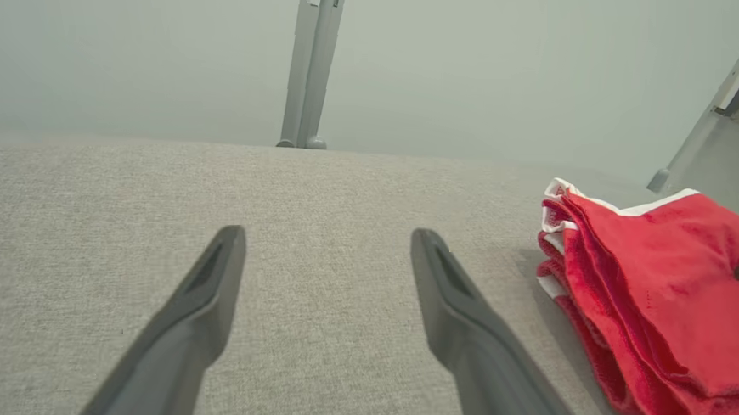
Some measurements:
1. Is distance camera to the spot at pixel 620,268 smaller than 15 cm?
no
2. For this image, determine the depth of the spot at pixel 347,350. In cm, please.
Approximately 21.2 cm.
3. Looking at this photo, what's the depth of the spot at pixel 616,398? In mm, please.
Looks like 234 mm.
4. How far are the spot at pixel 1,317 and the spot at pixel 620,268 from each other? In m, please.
Somewhere around 0.332 m.
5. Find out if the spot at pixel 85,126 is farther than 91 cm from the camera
no
